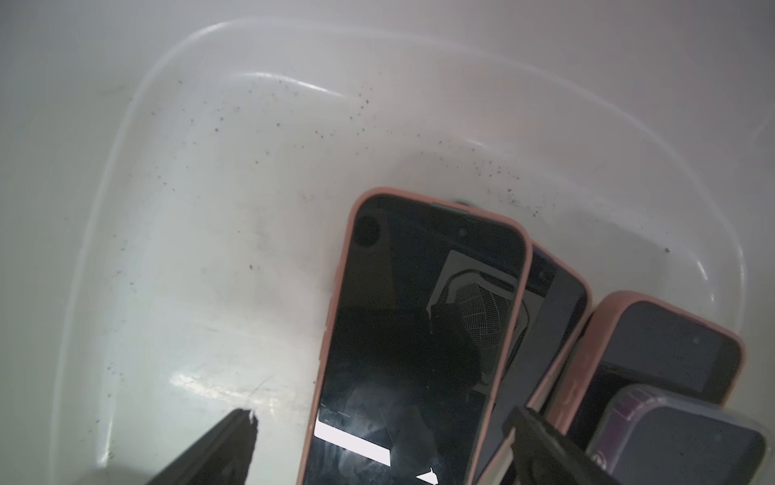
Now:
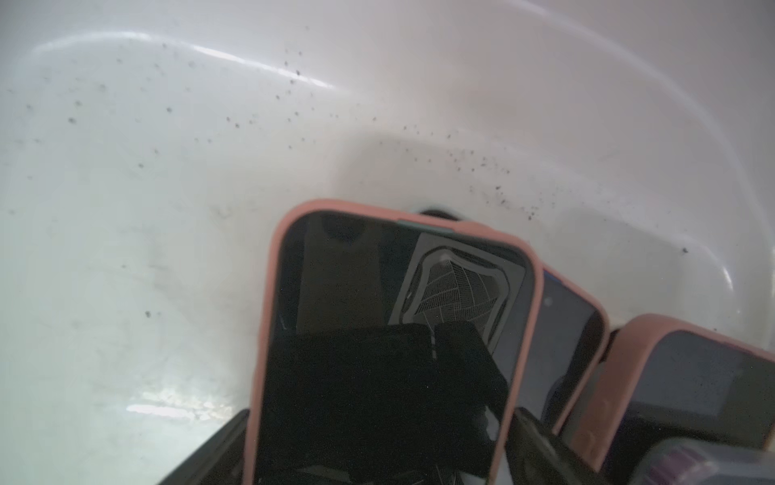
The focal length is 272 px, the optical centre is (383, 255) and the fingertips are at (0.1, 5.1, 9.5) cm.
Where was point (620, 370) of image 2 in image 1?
[597, 329]
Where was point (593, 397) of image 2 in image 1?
[578, 353]
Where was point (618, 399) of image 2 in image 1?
[595, 351]
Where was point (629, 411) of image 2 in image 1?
[604, 365]
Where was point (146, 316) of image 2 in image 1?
[250, 268]
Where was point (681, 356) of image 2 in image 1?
[646, 323]
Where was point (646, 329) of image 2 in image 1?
[619, 299]
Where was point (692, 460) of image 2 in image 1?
[648, 396]
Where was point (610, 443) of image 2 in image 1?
[587, 385]
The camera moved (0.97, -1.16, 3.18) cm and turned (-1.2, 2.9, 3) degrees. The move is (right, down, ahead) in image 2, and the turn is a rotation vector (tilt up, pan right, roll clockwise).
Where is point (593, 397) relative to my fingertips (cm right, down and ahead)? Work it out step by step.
Match in image 1: (578, 353)
Lens distortion: small
Without the rotation = (578, 353) rotated by (1.2, -2.9, -3) degrees = (561, 334)
Disparity in y = 334 - 397 = -63 px
Pixels from centre = 334 - 255 = 79 px
Depth = (focal length * move down - pixels from centre * move ahead) / disparity = (272 * (-1.16) - 79 * 3.18) / (-63) = (-315.52 - 251.22) / (-63) = -566.74 / (-63) = 9.0 cm
Right of the camera ≈ 7.0 cm
Down from the camera ≈ 4.4 cm
From the fingertips = (right, down, depth) - fingertips = (7.0, 4.4, 9.0) - (0.1, 5.1, 9.5) = (6.9, -0.7, -0.5) cm
Between the fingers? no
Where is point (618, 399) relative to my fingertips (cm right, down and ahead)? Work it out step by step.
Match in image 1: (595, 351)
Lens distortion: small
Without the rotation = (595, 351) rotated by (1.2, -2.9, -3) degrees = (577, 331)
Disparity in y = 331 - 399 = -68 px
Pixels from centre = 331 - 255 = 76 px
Depth = (focal length * move down - pixels from centre * move ahead) / disparity = (272 * (-1.16) - 76 * 3.18) / (-68) = (-315.52 - 241.68) / (-68) = -557.2 / (-68) = 8.2 cm
Right of the camera ≈ 7.1 cm
Down from the camera ≈ 4.0 cm
From the fingertips = (right, down, depth) - fingertips = (7.1, 4.0, 8.2) - (0.1, 5.1, 9.5) = (7.0, -1.1, -1.3) cm
Between the fingers? no
